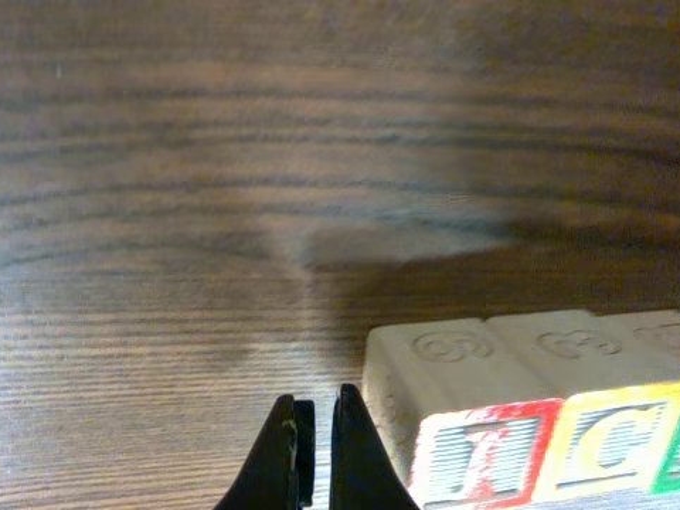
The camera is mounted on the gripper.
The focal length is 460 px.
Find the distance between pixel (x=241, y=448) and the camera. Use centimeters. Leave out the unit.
11.6
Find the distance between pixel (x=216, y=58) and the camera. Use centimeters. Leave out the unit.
8.1
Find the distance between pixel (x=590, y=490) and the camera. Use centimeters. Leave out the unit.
10.6
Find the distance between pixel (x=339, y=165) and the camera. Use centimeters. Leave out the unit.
9.4
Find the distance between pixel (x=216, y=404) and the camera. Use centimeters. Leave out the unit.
10.9
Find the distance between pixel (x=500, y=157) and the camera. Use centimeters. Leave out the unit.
10.3
